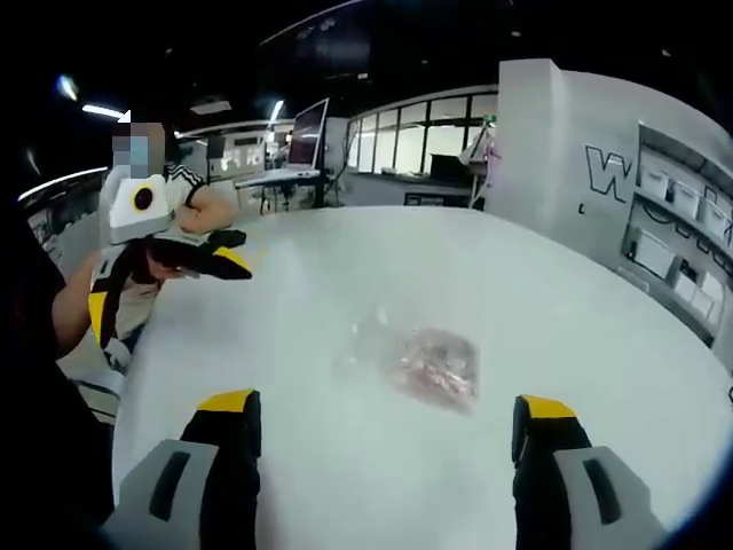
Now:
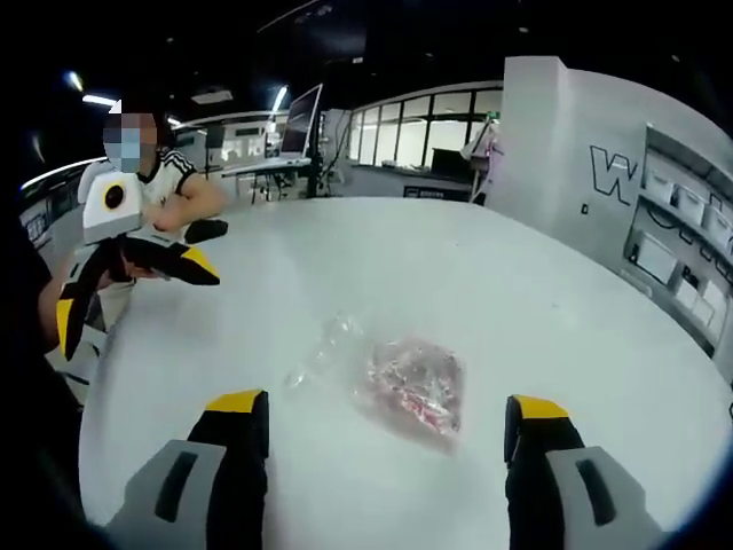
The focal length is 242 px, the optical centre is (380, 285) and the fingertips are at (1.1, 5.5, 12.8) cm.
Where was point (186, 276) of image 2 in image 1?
[218, 272]
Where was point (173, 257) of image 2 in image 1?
[204, 255]
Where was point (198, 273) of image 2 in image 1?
[231, 268]
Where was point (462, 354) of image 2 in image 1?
[474, 340]
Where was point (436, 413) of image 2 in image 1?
[459, 383]
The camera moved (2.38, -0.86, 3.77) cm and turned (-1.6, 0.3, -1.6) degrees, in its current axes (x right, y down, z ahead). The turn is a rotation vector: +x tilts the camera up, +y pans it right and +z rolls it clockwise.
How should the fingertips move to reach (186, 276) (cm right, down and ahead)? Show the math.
In image 1: (218, 272)
Lens distortion: too large to triangulate
Estimated depth ≈ 18.9 cm
Right of the camera ≈ -20.0 cm
Down from the camera ≈ -0.9 cm
From the fingertips = (right, down, depth) − fingertips = (-20.0, -0.9, 18.9) − (1.1, 5.5, 12.8) = (-21.1, -6.4, 6.1) cm
Between the fingers? no
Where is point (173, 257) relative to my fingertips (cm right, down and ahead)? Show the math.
In image 1: (204, 255)
Lens distortion: too large to triangulate
Estimated depth ≈ 17.6 cm
Right of the camera ≈ -20.9 cm
Down from the camera ≈ -2.9 cm
From the fingertips = (right, down, depth) − fingertips = (-20.9, -2.9, 17.6) − (1.1, 5.5, 12.8) = (-22.0, -8.4, 4.8) cm
Between the fingers? no
